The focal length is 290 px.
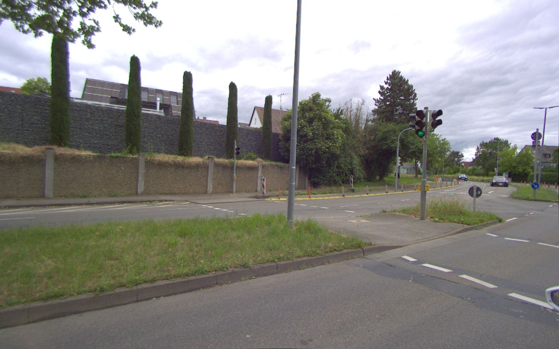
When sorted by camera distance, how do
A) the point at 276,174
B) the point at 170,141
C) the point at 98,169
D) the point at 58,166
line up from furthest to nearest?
the point at 276,174 > the point at 170,141 > the point at 98,169 > the point at 58,166

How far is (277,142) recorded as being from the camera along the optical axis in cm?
2509

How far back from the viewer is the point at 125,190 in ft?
51.6

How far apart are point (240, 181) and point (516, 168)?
88.3 m

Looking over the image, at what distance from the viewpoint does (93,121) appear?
17.3 m

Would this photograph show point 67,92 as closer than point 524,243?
No

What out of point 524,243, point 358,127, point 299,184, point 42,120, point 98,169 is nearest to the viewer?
point 524,243

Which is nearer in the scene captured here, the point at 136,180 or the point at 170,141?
the point at 136,180

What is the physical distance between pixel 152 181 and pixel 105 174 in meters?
2.31

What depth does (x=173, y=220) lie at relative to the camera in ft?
23.1

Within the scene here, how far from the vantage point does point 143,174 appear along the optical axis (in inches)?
638

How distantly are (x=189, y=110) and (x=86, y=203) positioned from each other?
895cm

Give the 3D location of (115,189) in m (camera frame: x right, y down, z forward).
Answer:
(-8.96, 0.66, 15.46)

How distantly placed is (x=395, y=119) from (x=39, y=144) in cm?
3598

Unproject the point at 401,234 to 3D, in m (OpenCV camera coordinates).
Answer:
(3.02, 1.40, 7.20)

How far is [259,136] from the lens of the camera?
25005 millimetres

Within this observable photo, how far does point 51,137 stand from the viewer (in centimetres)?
1507

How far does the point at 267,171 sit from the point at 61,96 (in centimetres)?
1313

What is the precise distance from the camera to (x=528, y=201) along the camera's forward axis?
1679 cm

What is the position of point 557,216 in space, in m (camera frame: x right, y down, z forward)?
(10.58, 1.47, 11.00)

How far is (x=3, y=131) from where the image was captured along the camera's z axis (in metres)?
14.9

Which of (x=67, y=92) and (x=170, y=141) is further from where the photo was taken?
(x=170, y=141)

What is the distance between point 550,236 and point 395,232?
399cm
